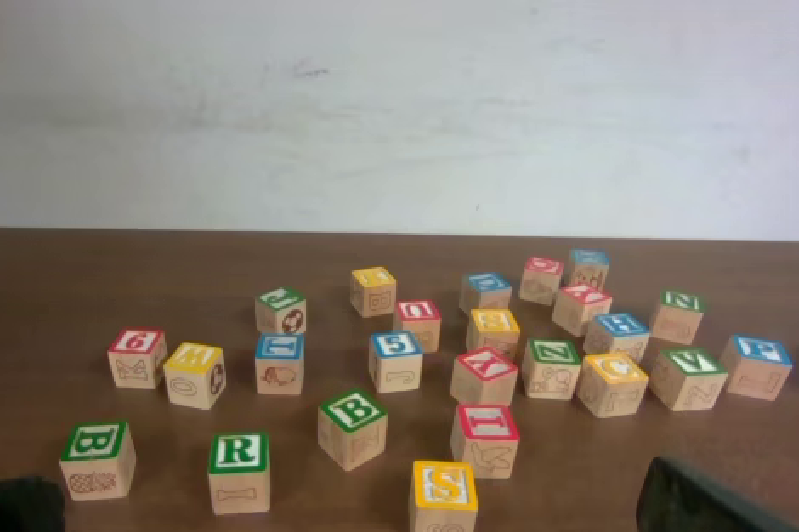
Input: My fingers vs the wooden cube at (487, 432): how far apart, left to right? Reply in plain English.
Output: It's 8.6 cm to the right.
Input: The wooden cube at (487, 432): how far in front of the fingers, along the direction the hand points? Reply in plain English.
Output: I'd say 17.6 cm.
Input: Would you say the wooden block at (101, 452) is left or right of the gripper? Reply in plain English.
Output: The wooden block at (101, 452)? left.
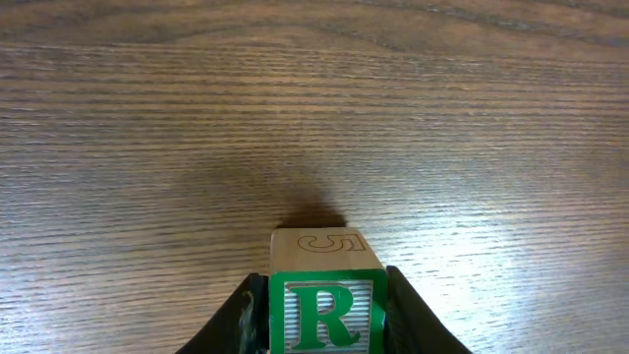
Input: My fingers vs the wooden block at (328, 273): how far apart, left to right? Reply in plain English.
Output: It's 0.4 cm to the right.
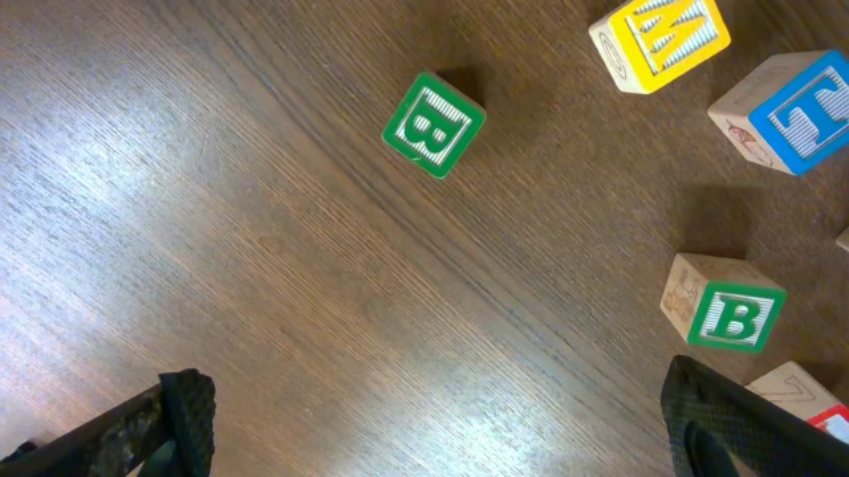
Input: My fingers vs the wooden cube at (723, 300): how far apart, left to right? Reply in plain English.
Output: It's 12.1 cm to the right.
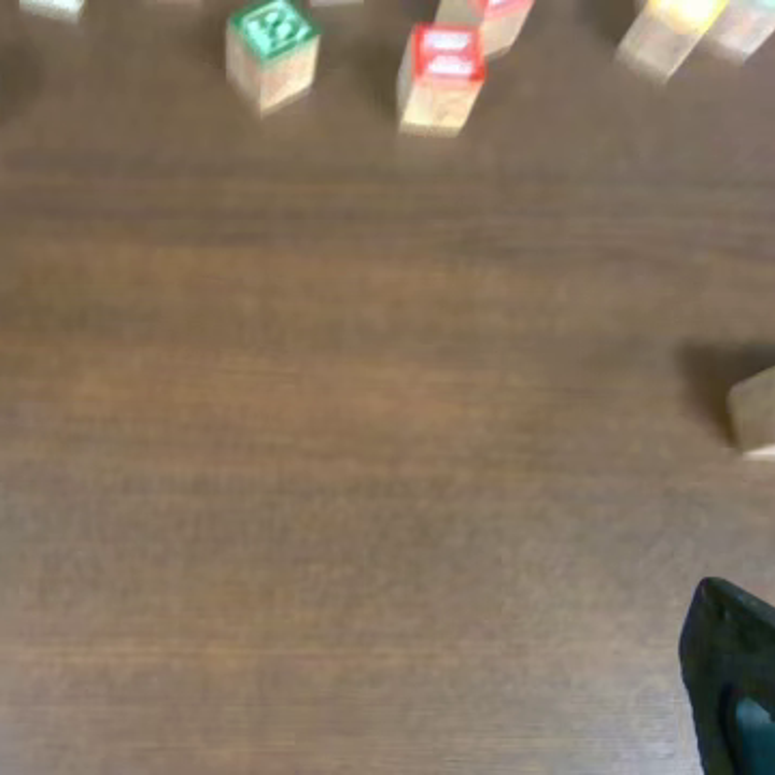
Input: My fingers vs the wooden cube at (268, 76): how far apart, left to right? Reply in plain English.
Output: It's 1.2 cm to the left.
